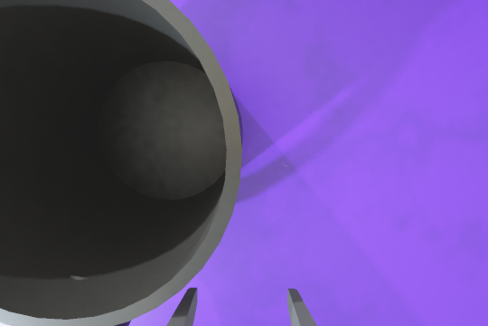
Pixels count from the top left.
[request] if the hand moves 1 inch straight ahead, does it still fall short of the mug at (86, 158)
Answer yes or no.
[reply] yes
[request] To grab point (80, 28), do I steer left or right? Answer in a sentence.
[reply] Compared with the jaws, point (80, 28) is off to the left.
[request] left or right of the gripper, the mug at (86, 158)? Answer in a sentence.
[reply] To line up with the mug at (86, 158), the gripper must shift left.
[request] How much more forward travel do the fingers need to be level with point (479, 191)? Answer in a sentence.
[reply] The forward distance from the fingertips along the tool axis to point (479, 191) is 3.6 inches.
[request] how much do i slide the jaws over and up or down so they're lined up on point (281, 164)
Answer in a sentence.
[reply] Aiming the tool tip at point (281, 164) without moving forward requires 0.8 inches right and 0.8 inches up.
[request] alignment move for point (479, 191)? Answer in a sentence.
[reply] To face point (479, 191) head-on, the hand should translate 4.8 inches right and 0.3 inches up.
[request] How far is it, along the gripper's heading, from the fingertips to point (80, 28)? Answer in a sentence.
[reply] Only counting the approach direction, point (80, 28) is forward of the fingertip plane by 0.8 inches.
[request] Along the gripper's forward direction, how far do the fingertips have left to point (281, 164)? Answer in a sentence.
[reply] The forward offset of point (281, 164) from the gripper's fingertips along the tool axis is 3.6 inches.
